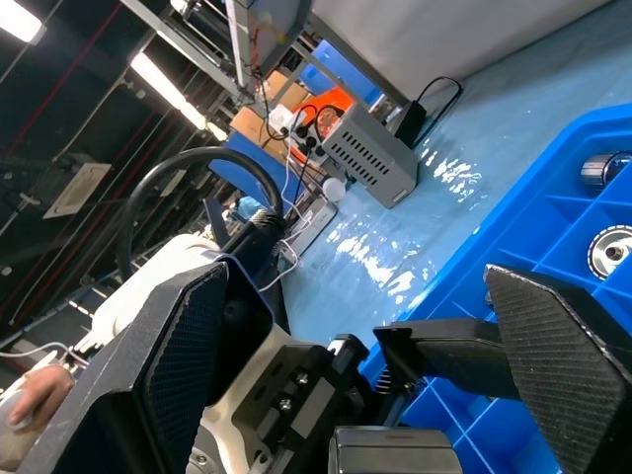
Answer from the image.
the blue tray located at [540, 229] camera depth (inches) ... 12
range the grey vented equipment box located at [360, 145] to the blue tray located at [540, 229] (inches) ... 16
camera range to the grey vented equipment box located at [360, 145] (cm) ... 67
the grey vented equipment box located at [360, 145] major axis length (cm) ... 18
